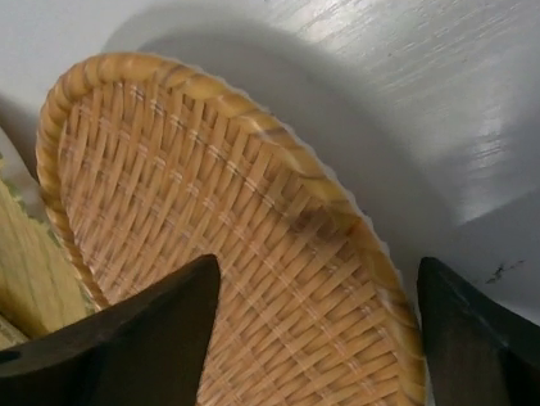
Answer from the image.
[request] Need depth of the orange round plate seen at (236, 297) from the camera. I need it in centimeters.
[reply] Looks like 18 cm.
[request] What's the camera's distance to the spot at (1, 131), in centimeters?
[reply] It's about 26 cm away.
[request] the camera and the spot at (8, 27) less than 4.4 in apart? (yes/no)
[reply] no
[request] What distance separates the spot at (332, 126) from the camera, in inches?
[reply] Its depth is about 5 in.
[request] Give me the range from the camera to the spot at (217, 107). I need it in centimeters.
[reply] About 13 cm.
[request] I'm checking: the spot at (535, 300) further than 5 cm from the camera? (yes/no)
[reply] yes
